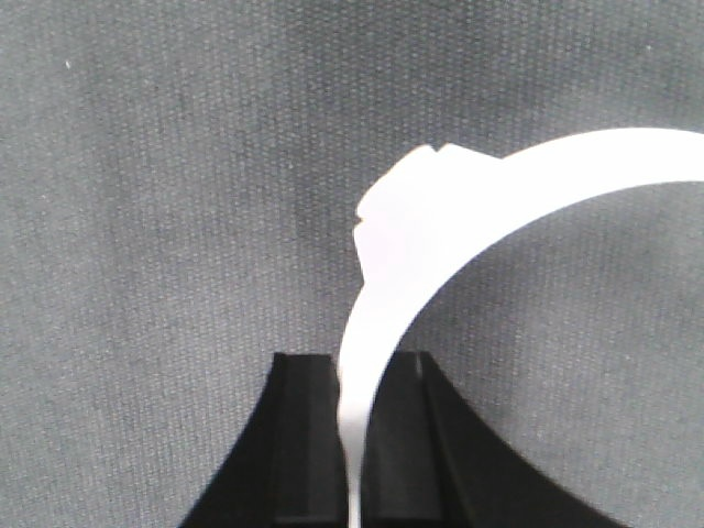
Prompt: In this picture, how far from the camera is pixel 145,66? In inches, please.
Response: 6.1

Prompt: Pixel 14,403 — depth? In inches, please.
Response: 7.5

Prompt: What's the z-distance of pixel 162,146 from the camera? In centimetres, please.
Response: 15.8

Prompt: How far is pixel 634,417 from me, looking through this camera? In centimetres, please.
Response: 17.1

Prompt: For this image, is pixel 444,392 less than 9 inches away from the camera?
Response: Yes

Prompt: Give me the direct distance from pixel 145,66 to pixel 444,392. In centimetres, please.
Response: 12.2

